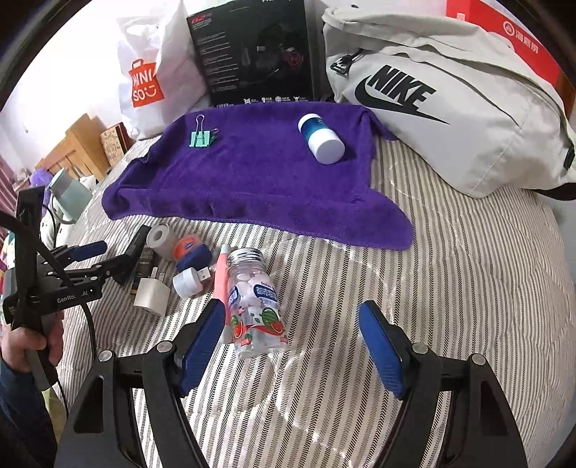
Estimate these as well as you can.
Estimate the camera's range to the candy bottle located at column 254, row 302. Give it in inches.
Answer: 5.5
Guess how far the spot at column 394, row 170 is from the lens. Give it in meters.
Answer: 0.238
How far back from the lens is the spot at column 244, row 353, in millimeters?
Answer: 130
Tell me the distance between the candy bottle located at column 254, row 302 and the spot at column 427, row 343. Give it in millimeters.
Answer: 136
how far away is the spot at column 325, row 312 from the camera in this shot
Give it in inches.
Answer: 6.5
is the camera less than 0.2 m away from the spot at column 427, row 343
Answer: Yep.
